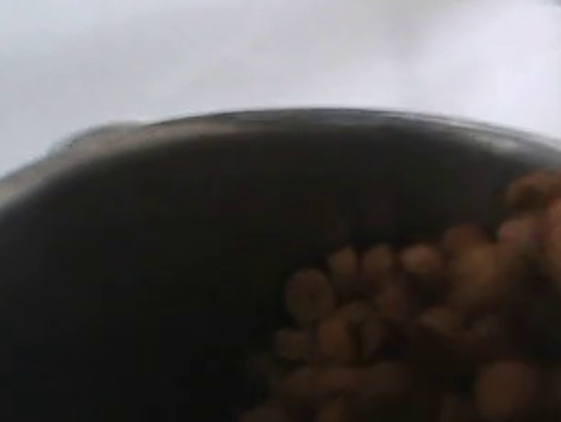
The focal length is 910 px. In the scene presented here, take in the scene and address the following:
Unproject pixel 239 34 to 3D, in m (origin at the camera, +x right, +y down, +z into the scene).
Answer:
(-0.024, -0.106, 0.559)

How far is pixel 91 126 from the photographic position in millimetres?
527

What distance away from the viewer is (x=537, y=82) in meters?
0.552

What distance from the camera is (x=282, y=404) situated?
0.343 feet

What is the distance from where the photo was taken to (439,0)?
1.898 ft

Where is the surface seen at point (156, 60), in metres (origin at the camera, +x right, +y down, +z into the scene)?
(-0.072, -0.088, 0.548)

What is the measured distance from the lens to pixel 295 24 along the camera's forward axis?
0.565m

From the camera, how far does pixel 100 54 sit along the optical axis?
54.7cm

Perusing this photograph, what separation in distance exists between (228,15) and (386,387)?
0.482 m

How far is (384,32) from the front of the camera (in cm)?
56.6

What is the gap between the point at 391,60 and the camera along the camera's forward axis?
1.828 ft

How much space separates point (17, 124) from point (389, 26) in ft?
0.745

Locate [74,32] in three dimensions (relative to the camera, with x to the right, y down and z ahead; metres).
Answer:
(-0.119, -0.104, 0.553)

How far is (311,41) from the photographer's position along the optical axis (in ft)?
1.838
